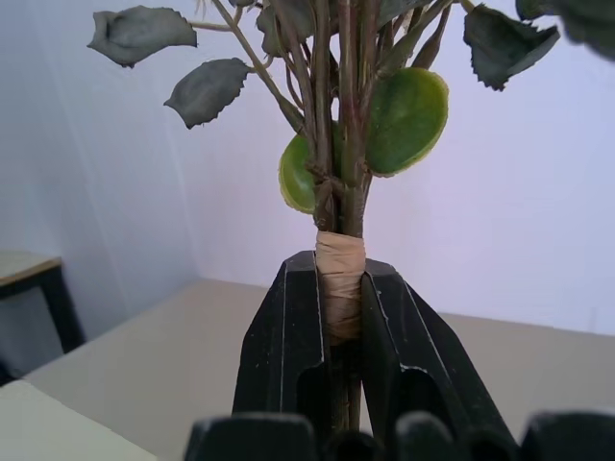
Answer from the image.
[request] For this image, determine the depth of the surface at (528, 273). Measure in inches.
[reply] About 20.8 in.
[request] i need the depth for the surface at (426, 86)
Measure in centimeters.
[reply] 9.0 cm or so.
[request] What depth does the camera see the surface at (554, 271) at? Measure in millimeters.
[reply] The surface at (554, 271) sits about 509 mm away.
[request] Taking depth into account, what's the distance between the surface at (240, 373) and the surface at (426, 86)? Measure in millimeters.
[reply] About 75 mm, straight-line.
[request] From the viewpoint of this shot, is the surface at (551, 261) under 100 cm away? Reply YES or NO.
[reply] YES
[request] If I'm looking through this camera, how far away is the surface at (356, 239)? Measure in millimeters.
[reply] 87 mm from the camera.
